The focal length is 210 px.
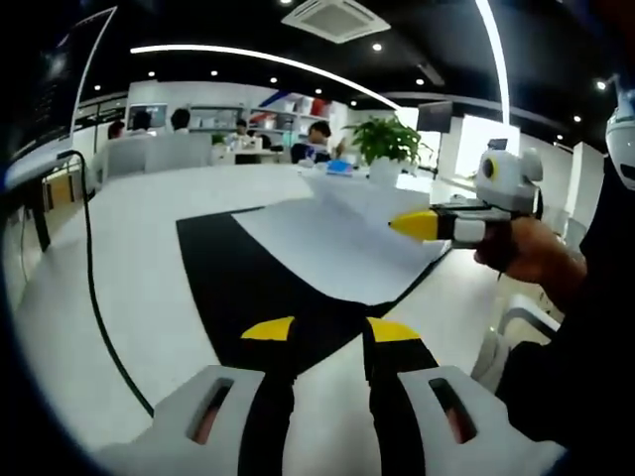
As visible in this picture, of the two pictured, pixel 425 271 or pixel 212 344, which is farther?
pixel 425 271

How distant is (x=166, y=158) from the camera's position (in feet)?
2.829

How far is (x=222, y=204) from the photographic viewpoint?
397 mm

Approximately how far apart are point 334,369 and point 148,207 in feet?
1.560

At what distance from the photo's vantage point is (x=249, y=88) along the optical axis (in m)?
4.143

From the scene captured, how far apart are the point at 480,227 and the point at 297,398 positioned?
207 mm

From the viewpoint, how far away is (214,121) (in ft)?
12.847

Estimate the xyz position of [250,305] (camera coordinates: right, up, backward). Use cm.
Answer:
(-6.5, -6.3, -16.4)

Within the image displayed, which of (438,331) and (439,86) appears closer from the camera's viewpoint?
(438,331)

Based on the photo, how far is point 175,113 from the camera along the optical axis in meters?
1.406

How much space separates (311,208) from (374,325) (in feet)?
1.145

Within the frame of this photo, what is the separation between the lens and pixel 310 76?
4502 millimetres

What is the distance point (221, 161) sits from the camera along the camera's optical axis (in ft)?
7.955

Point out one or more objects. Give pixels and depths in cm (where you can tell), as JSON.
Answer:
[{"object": "black cable", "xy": [93, 298]}, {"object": "white page", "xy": [332, 248], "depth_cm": 27.9}, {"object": "potted plant", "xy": [382, 144], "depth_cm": 79.2}]

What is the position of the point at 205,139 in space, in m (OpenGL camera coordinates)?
(-0.739, 0.571, -1.038)

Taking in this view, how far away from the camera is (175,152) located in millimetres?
908

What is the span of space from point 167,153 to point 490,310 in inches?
54.88
